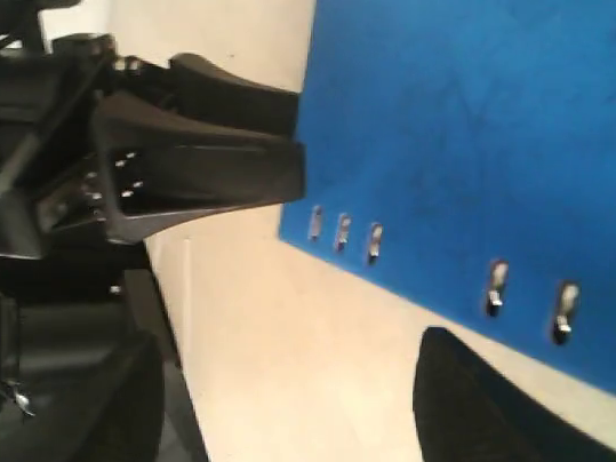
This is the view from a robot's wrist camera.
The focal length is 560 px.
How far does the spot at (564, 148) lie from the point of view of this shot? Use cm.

13.0 centimeters, roughly.

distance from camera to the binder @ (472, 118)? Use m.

That's 0.152 meters.

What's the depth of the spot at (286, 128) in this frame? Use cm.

Approximately 24.2 centimeters.

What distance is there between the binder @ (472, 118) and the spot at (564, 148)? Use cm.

~2.9 centimeters

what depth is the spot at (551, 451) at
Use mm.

74 millimeters, roughly.

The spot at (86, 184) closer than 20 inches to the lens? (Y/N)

Y

